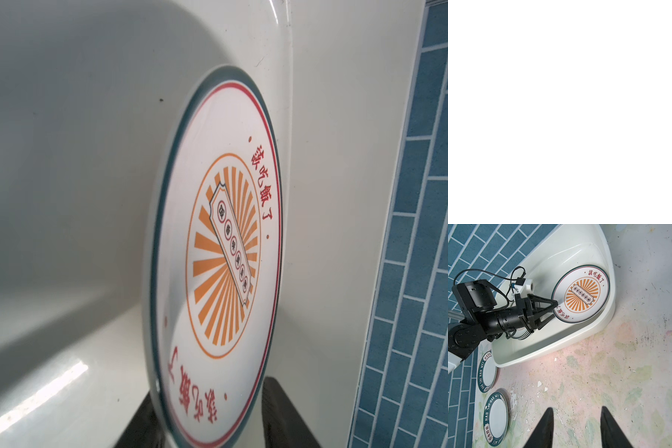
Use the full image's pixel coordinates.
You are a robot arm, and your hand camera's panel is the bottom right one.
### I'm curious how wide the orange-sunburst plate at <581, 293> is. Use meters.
0.180

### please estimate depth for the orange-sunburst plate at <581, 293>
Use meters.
0.376

